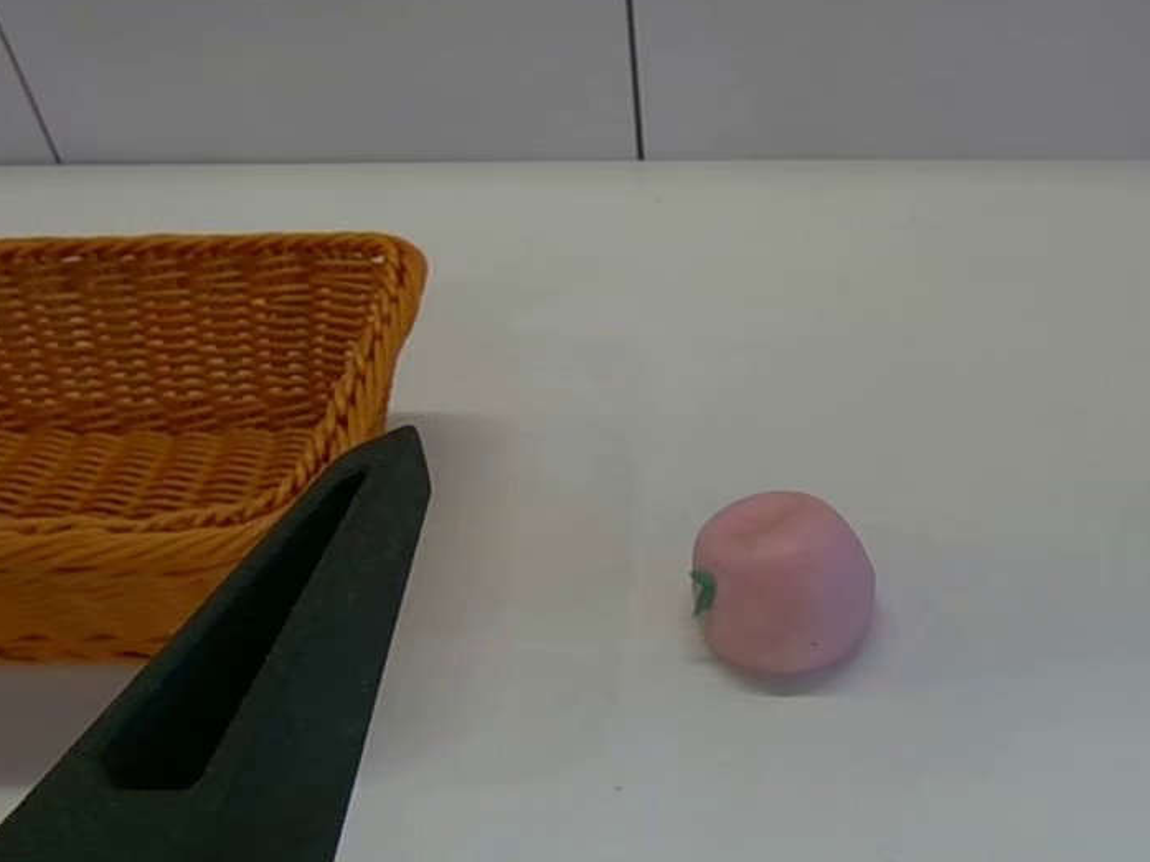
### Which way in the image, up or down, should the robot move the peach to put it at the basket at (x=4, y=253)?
up

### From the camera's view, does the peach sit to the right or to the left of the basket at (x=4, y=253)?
right

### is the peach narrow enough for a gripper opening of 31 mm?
no

